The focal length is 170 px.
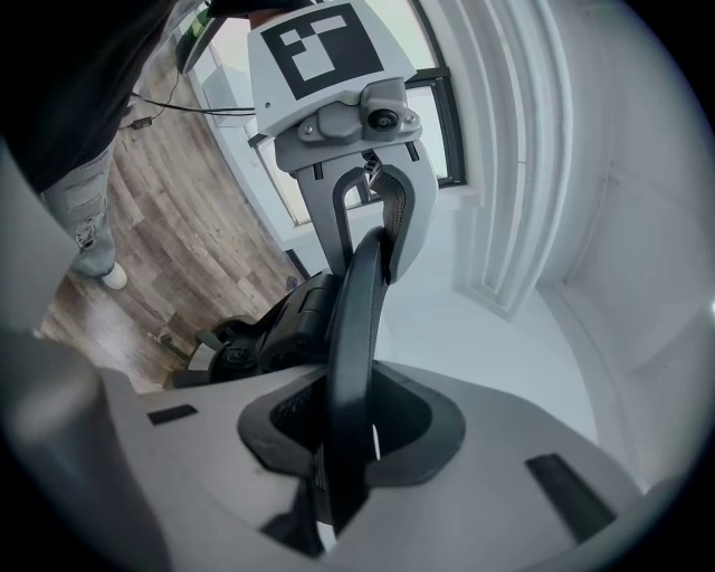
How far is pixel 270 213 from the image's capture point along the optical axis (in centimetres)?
141.1

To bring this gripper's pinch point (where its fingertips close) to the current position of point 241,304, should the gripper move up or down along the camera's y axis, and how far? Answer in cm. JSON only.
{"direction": "down", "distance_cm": 12.8}

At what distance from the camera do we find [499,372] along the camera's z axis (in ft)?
3.351

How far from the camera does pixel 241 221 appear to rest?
118.1cm

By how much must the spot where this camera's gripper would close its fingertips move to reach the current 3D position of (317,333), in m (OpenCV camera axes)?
(-0.019, -0.017, 0.002)

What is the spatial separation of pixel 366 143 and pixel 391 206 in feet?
0.174

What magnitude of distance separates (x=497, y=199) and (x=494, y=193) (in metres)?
0.069

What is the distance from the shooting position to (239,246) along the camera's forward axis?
115.2 centimetres

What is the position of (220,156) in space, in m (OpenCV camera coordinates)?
(-1.089, -0.988, 0.956)

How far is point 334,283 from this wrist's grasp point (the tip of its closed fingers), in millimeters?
58

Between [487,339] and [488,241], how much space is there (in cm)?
89.7

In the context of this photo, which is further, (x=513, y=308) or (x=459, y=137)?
(x=513, y=308)

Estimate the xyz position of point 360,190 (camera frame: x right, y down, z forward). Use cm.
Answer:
(3.4, -80.9, 142.5)

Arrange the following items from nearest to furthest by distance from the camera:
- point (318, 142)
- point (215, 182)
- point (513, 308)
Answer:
point (318, 142)
point (215, 182)
point (513, 308)

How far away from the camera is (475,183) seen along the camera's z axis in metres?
1.102

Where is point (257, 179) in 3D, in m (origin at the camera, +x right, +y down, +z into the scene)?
(-0.883, -0.900, 1.256)

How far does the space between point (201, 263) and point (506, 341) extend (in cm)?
242.5

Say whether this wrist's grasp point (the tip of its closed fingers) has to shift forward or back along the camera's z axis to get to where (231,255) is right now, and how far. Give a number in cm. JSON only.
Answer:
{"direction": "forward", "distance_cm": 97.2}

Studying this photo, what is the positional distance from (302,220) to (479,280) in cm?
208.3

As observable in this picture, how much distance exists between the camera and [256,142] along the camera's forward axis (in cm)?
110.8

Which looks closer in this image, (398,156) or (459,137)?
(398,156)

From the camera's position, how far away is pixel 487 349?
3.929 feet

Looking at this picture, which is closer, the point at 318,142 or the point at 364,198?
the point at 318,142

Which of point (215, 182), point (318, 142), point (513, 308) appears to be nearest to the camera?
point (318, 142)

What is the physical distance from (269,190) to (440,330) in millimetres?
2102

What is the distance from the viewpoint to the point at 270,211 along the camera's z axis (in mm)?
1415

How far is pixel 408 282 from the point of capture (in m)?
1.750
